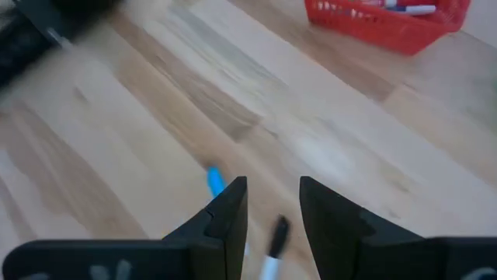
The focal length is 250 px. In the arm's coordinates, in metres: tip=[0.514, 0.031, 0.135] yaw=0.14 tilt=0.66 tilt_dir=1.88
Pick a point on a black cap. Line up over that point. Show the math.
Black cap: pixel (278, 232)
Where the gripper would land: (278, 201)
Error right in the image ≈ -0.001 m
Error up in the image ≈ -0.028 m
Image right, in the arm's axes = (cos(yaw), sin(yaw)) = (cos(0.14), sin(0.14)) = (0.990, 0.140)
Image up, in the arm's axes = (-sin(yaw), cos(yaw)) = (-0.140, 0.990)
Move = error right · image right + error up · image up = -0.001 · (0.990, 0.140) + (-0.028) · (-0.140, 0.990) = (0.003, -0.028) m
Target = tip + move = (0.514, 0.031) + (0.003, -0.028) = (0.517, 0.003) m
Distance to move = √(0.003² + (-0.028)²) = 0.028 m
Already lined up (within 0.02 m)? 0.028 ≥ 0.02, so no
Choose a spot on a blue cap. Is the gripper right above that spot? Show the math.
Blue cap: pixel (215, 183)
Where the gripper would land: (278, 201)
Error right in the image ≈ -0.063 m
Error up in the image ≈ 0.018 m
Image right, in the arm's axes = (cos(yaw), sin(yaw)) = (cos(0.14), sin(0.14)) = (0.990, 0.140)
Image up, in the arm's axes = (-sin(yaw), cos(yaw)) = (-0.140, 0.990)
Move = error right · image right + error up · image up = -0.063 · (0.990, 0.140) + 0.018 · (-0.140, 0.990) = (-0.065, 0.009) m
Target = tip + move = (0.514, 0.031) + (-0.065, 0.009) = (0.449, 0.040) m
Distance to move = √((-0.065)² + 0.009²) = 0.066 m
Lined up (within 0.02 m)? 0.066 ≥ 0.02, so no
